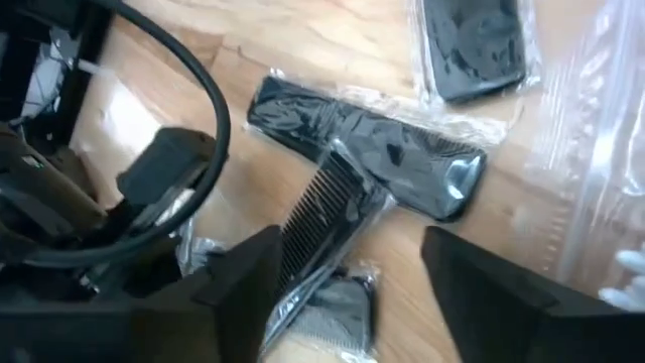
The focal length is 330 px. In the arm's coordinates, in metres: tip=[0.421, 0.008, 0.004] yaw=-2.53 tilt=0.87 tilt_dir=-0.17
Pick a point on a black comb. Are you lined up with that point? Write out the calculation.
Black comb: at (428, 166)
Where the gripper would land if it went straight down: (378, 240)
Offset right in the image: about 0.022 m
Offset up in the image: about 0.023 m
Image right, in the arm's axes = (cos(yaw), sin(yaw)) = (cos(-2.53), sin(-2.53)) = (-0.819, -0.574)
Image up, in the arm's axes = (-sin(yaw), cos(yaw)) = (0.574, -0.819)
Move = offset right * image right + offset up * image up = 0.022 * (-0.819, -0.574) + 0.023 * (0.574, -0.819) = (-0.005, -0.031) m
New position = tip + move = (0.421, 0.008) + (-0.005, -0.031) = (0.416, -0.023) m
Length of the move = sqrt((-0.005)^2 + (-0.031)^2) = 0.031 m
Lined up (within 0.02 m)? 0.031 >= 0.02, so no
